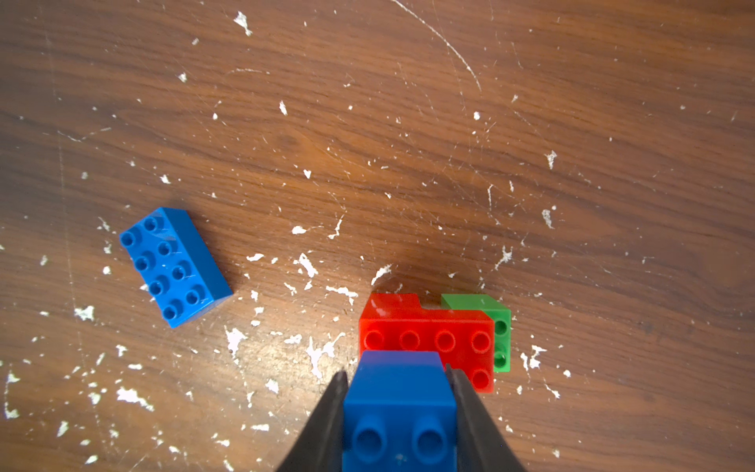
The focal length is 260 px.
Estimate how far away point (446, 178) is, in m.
0.181
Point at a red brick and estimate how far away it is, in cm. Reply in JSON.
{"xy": [425, 339], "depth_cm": 12.3}
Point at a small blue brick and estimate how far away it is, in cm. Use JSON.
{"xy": [398, 404], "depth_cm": 7.2}
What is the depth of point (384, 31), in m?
0.182
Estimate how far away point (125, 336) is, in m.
0.185
